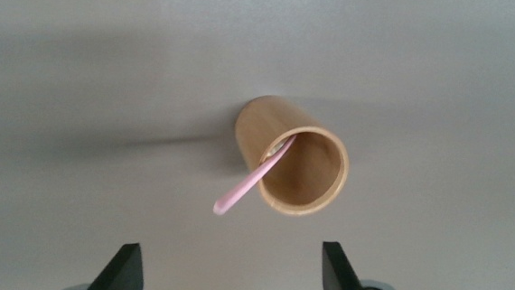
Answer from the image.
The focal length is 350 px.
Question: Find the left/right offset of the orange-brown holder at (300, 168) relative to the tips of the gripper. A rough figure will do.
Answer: I'd say 59 millimeters to the right.

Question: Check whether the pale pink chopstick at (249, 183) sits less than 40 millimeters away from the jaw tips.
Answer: no

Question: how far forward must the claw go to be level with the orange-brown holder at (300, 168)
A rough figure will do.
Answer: About 197 millimeters along the axis.

